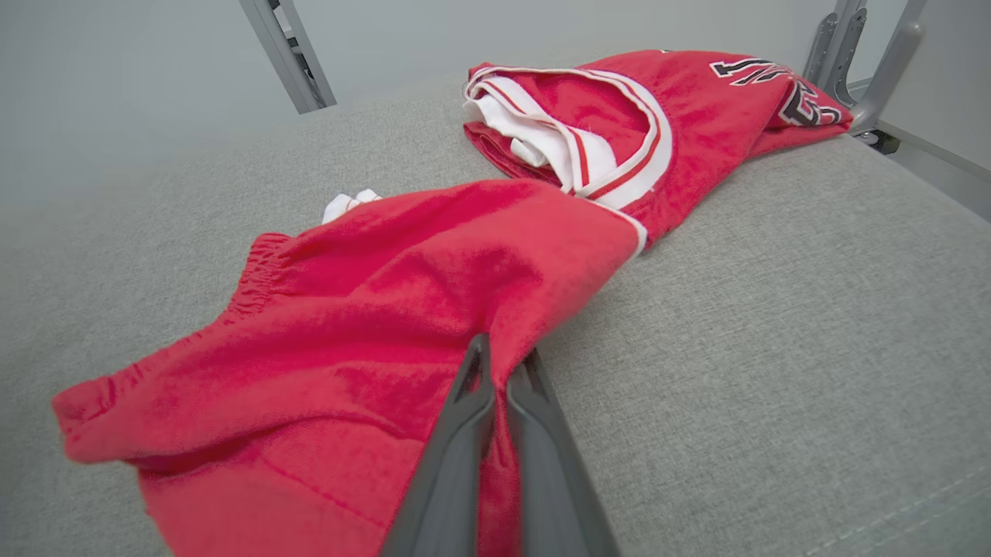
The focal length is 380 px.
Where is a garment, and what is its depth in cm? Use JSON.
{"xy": [631, 128], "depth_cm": 20.1}
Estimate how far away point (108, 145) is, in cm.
59.5
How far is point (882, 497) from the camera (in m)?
0.11
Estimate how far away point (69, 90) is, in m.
0.53
